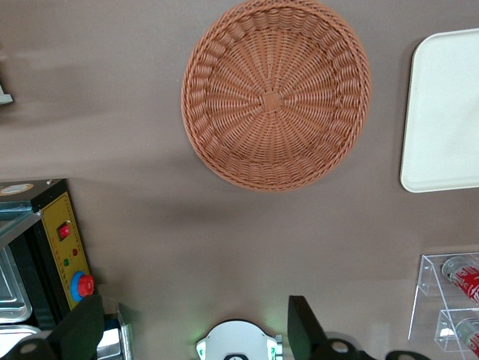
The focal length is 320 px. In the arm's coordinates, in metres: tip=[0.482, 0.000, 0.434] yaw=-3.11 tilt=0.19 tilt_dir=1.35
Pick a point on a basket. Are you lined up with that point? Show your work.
Basket: at (275, 93)
Where the gripper would land: (223, 147)
Gap right in the picture ≈ 0.088 m
Gap up in the picture ≈ 0.089 m
Picture right, in the arm's axes = (cos(yaw), sin(yaw)) = (cos(-3.11), sin(-3.11)) = (-1.000, -0.032)
Picture up, in the arm's axes = (-sin(yaw), cos(yaw)) = (0.032, -1.000)
Move = gap right * picture right + gap up * picture up = 0.088 * (-1.000, -0.032) + 0.089 * (0.032, -1.000) = (-0.085, -0.092) m
New position = tip + move = (0.482, 0.000) + (-0.085, -0.092) = (0.397, -0.092) m
Distance to move = sqrt((-0.085)^2 + (-0.092)^2) = 0.125 m
Lined up (within 0.02 m)? 0.125 >= 0.02, so no
